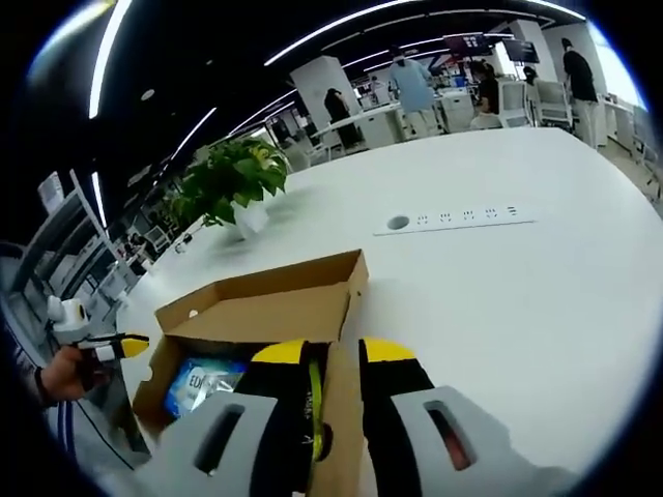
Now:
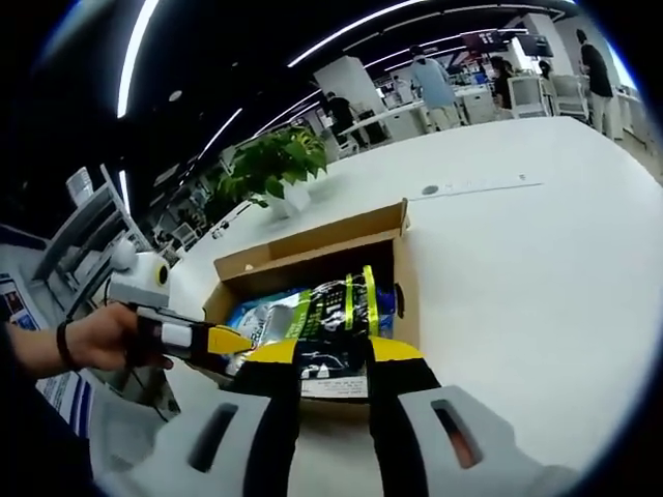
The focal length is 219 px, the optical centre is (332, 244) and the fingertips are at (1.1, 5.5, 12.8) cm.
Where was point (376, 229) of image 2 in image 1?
[324, 280]
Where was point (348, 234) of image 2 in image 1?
[294, 283]
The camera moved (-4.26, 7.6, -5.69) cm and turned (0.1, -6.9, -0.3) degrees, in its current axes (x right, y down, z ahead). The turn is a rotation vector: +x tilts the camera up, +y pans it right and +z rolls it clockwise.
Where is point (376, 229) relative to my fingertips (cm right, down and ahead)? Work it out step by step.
In image 1: (324, 280)
Lens distortion: small
Without the rotation = (324, 280) rotated by (-0.1, 6.9, 0.3) degrees = (350, 281)
Disparity in y = 281 - 229 = 52 px
Pixels from centre = 281 - 244 = 37 px
Depth = (focal length × move down - pixels from centre × move ahead) / disparity = (219 × 7.6 - 37 × (-5.69)) / 52 = (1664.4 - (-210.53)) / 52 = 1874.93 / 52 = 36.1 cm
Right of the camera ≈ 7.4 cm
Down from the camera ≈ -2.6 cm
Offset = (right, down, depth) - fingertips = (7.4, -2.6, 36.1) - (1.1, 5.5, 12.8) = (6.3, -8.1, 23.3) cm
Would closing now pinch that exact spot? no
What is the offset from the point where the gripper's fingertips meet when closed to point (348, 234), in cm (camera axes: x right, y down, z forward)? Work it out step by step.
In image 1: (294, 283)
Lens distortion: small
Without the rotation = (294, 283) rotated by (-0.1, 6.9, 0.3) degrees = (321, 283)
Disparity in y = 283 - 234 = 49 px
Pixels from centre = 283 - 244 = 39 px
Depth = (focal length × move down - pixels from centre × move ahead) / disparity = (219 × 7.6 - 39 × (-5.69)) / 49 = (1664.4 - (-221.91)) / 49 = 1886.31 / 49 = 38.5 cm
Right of the camera = (x - centre x) × depth / focal length = (348 - 332) × 38.5 / 219 = 2.8 cm
Down from the camera = (y - centre y) × depth / focal length = (234 - 244) × 38.5 / 219 = -1.8 cm
Offset = (right, down, depth) - fingertips = (2.8, -1.8, 38.5) - (1.1, 5.5, 12.8) = (1.7, -7.3, 25.7) cm
Would closing now pinch that exact spot? no
